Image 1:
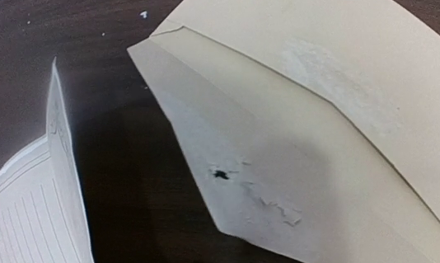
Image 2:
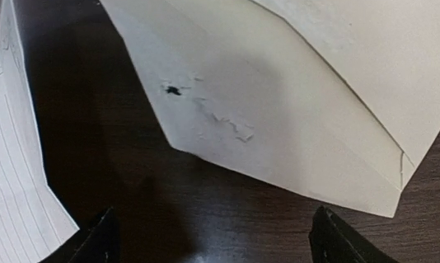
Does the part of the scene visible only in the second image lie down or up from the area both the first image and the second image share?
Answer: Down
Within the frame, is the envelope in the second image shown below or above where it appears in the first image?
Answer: Above
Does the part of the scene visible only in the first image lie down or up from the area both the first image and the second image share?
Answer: Up
